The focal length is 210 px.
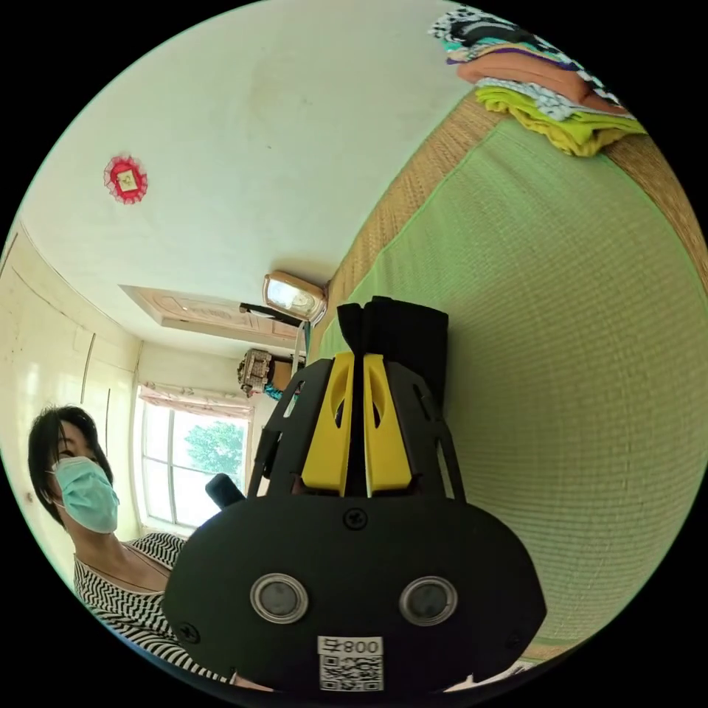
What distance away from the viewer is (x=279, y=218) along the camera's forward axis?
64.1 centimetres

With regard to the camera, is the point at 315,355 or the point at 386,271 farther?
the point at 315,355

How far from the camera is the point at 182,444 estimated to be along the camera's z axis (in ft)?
8.275

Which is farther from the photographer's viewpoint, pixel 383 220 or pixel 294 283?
pixel 294 283

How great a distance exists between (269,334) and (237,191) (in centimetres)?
173.7

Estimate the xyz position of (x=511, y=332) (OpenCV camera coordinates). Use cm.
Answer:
(16.9, -2.8, 18.2)

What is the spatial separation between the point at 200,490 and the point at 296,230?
3915 millimetres

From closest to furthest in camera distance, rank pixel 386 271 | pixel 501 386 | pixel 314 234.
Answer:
pixel 501 386 → pixel 386 271 → pixel 314 234

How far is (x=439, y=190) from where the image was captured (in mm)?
299

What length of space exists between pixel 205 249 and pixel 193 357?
103.18 inches

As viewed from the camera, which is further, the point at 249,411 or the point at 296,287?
the point at 249,411

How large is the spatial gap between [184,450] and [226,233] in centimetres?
350.6

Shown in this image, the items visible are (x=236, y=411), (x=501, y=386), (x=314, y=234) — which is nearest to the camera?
(x=501, y=386)

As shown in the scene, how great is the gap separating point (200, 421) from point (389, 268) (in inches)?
139.95

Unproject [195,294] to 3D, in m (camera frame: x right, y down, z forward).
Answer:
(-1.222, -0.501, 1.284)

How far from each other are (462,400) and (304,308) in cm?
108.1

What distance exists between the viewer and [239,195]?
51.9cm

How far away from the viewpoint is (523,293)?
6.69 inches

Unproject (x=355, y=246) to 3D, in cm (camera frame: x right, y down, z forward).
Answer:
(1.1, -42.7, 72.1)

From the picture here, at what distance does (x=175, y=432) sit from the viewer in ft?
8.261

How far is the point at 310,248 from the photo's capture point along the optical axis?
80.6 cm

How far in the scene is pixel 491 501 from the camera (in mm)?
160

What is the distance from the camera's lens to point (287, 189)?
1.709 ft
